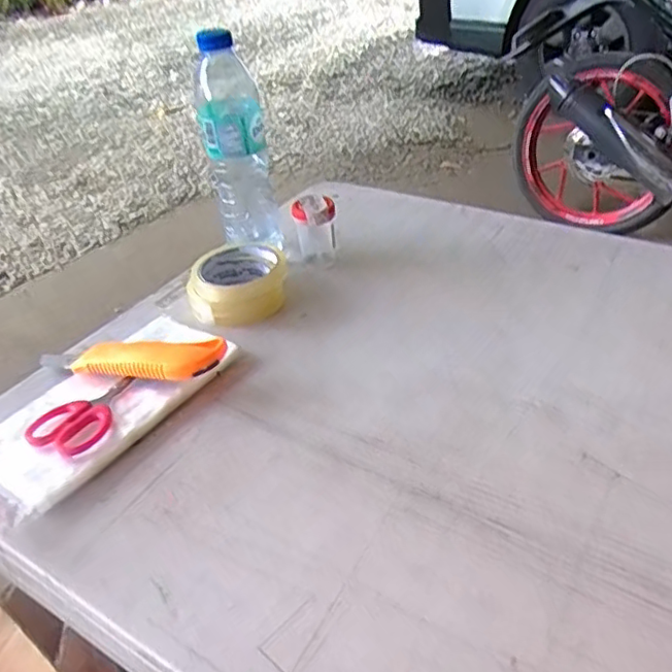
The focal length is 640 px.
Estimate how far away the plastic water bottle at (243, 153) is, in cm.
63.7
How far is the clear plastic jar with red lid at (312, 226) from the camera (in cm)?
67.2
